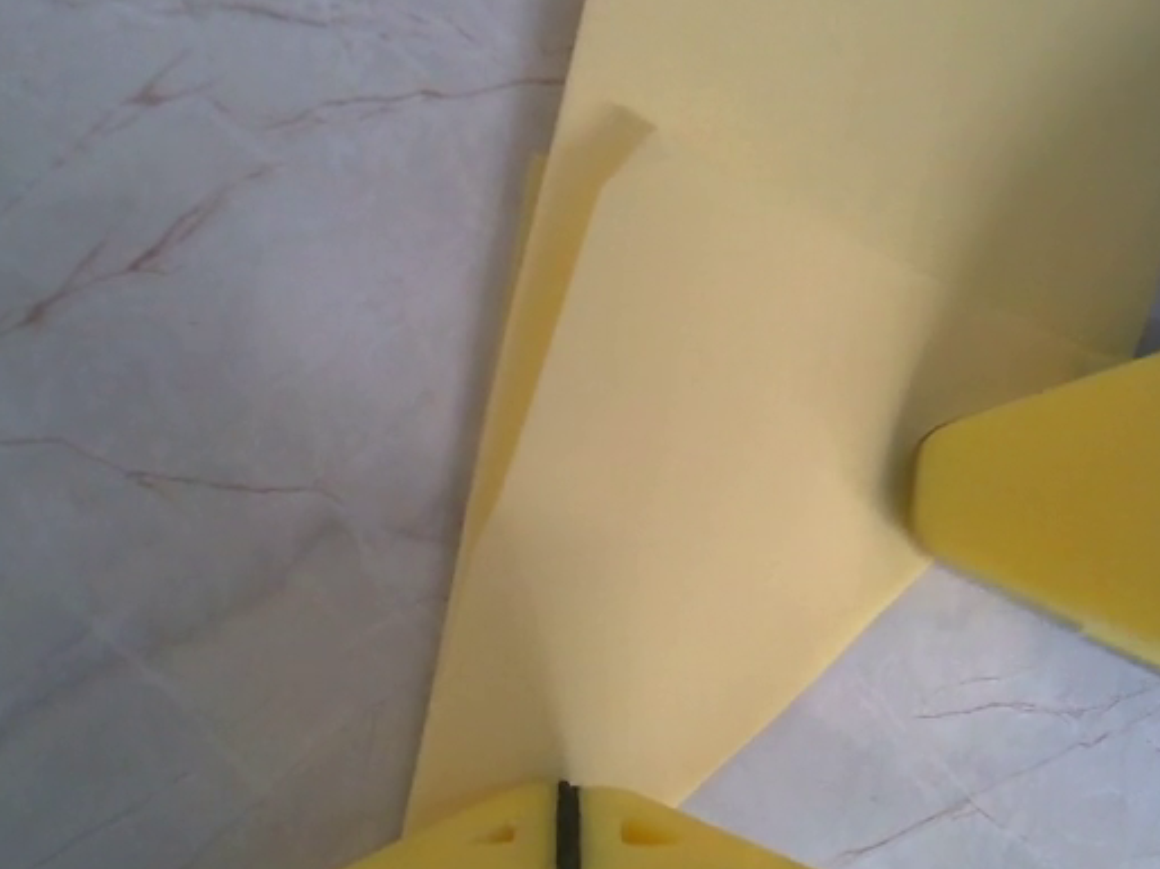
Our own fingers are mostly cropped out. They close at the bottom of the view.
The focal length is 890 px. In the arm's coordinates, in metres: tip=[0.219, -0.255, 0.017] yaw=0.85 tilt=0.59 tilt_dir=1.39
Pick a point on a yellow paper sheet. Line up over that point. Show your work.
Yellow paper sheet: pixel (983, 120)
Where the gripper would land: (555, 826)
Error right in the image: about 0.058 m
Error up in the image: about 0.078 m
Image right, in the arm's axes = (cos(yaw), sin(yaw)) = (cos(0.85), sin(0.85)) = (0.660, 0.751)
Image up, in the arm's axes = (-sin(yaw), cos(yaw)) = (-0.751, 0.660)
Move = error right * image right + error up * image up = 0.058 * (0.660, 0.751) + 0.078 * (-0.751, 0.660) = (-0.020, 0.095) m
Goal = tip + move = (0.219, -0.255) + (-0.020, 0.095) = (0.199, -0.160) m
Distance to move = sqrt((-0.020)^2 + 0.095^2) = 0.097 m
Already lined up (within 0.02 m)? 0.097 >= 0.02, so no
